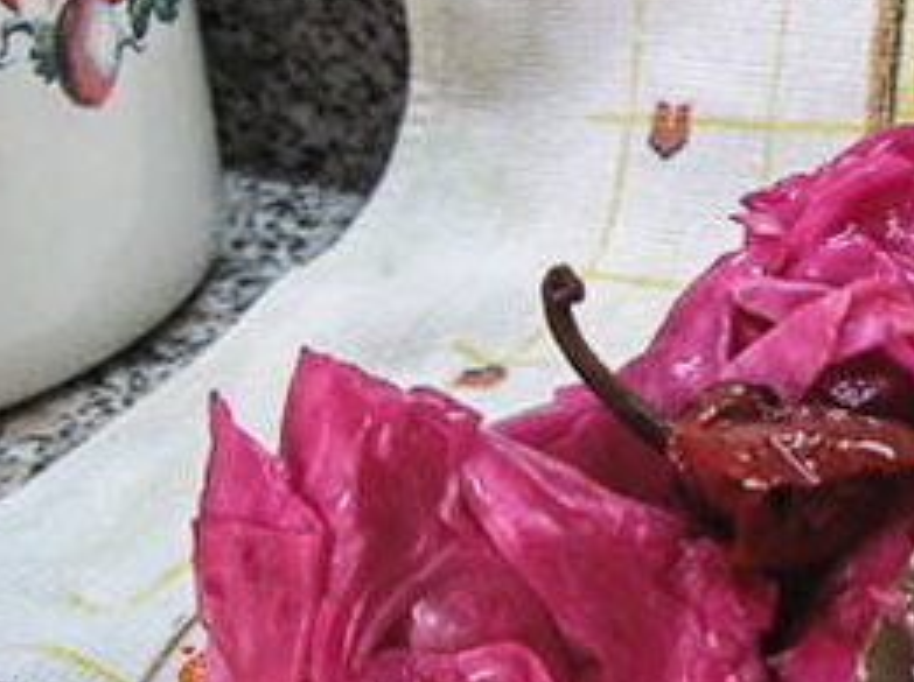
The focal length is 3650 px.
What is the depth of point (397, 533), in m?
0.421
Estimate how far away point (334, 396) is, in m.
0.421
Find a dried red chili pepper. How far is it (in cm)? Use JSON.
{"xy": [768, 456], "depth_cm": 41.4}
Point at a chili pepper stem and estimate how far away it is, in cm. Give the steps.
Pixel: (590, 361)
Edge pixels: (544, 281), (660, 452)
Size in the image = sqrt((660 - 544)^2 + (452 - 281)^2) = 207 px
Physical size ≈ 2.5 cm
Depth = focal length * physical size / size in the image = 3650 * 2.5 / 207 = 44.1 cm
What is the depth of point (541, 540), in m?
0.419
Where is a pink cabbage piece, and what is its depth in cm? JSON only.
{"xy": [856, 292], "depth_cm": 43.6}
